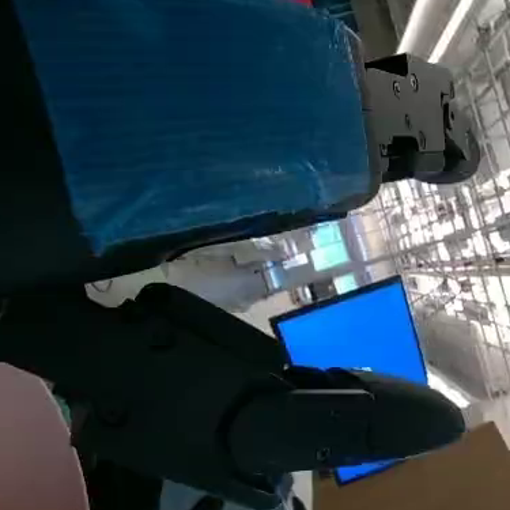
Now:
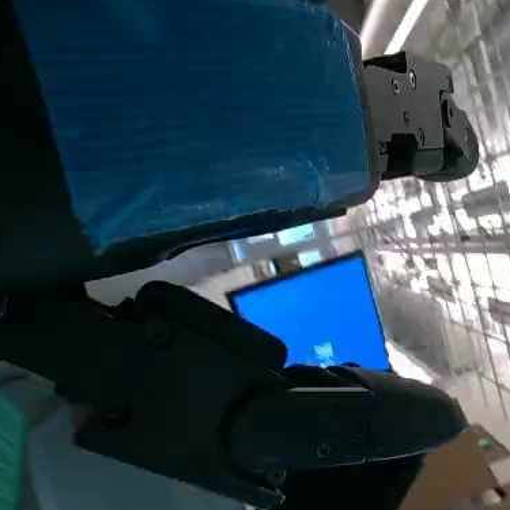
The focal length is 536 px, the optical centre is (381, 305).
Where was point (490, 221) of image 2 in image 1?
out of view
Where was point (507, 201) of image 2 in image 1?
out of view
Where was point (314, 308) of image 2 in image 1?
[354, 333]
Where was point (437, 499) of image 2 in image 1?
out of view
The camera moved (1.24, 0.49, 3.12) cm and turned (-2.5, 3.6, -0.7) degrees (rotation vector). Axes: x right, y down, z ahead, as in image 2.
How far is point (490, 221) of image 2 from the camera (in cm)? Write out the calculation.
In image 1: out of view, so can't triangulate
Depth by eye ≈ 499.8 cm
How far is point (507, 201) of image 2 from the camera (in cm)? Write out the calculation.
In image 1: out of view, so can't triangulate
Depth by eye ≈ 462.9 cm
